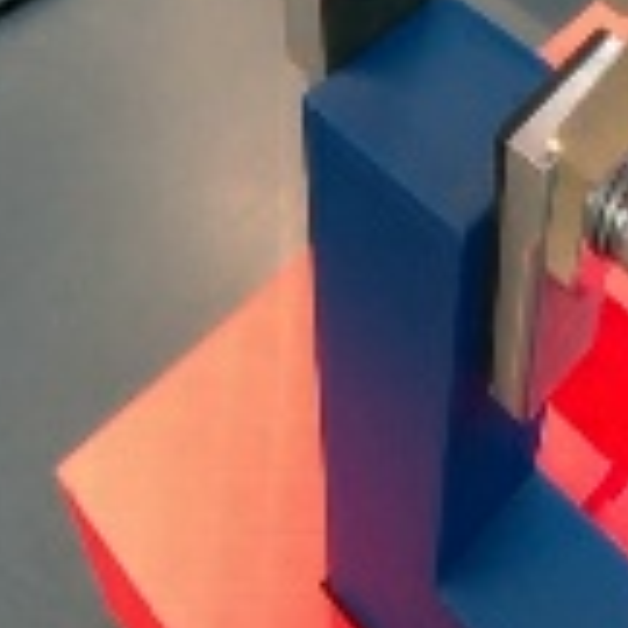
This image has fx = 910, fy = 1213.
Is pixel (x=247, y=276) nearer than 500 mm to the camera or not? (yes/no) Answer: yes
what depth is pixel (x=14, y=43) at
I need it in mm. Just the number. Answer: 409
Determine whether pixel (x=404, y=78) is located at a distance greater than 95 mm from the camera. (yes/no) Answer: yes
